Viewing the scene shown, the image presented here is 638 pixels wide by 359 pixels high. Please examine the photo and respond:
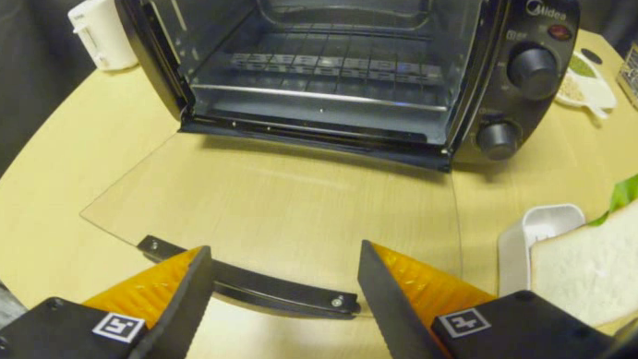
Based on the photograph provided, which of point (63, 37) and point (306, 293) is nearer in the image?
point (306, 293)

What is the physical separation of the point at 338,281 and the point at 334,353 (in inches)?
2.91

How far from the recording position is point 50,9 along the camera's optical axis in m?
0.408

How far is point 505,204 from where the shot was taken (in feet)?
0.831

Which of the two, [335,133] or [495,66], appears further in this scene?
[335,133]

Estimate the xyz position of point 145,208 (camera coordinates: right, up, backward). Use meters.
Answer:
(-0.188, -0.043, -0.294)

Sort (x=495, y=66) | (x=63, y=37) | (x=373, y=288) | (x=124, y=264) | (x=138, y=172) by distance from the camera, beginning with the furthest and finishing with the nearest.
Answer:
(x=63, y=37), (x=138, y=172), (x=124, y=264), (x=495, y=66), (x=373, y=288)

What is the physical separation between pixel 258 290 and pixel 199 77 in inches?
9.67

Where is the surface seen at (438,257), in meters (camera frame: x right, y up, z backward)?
(0.103, -0.081, -0.242)

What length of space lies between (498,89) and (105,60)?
58.0 centimetres

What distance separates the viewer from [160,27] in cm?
20.7

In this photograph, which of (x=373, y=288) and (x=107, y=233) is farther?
(x=107, y=233)

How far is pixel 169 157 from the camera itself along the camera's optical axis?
0.321 metres

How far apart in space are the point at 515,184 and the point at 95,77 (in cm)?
69.3

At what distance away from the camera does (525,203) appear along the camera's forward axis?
9.85 inches

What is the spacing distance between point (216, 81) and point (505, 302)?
12.85 inches

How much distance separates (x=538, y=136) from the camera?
28.0 centimetres

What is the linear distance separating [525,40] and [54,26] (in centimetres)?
93.0

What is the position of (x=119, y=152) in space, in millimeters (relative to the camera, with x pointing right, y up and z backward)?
(-261, 31, -336)

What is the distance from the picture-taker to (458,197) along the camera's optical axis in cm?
26.4

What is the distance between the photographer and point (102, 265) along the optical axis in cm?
25.8

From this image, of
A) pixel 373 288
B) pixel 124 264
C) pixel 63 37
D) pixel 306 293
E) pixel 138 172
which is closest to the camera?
pixel 373 288

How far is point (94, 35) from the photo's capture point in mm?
347
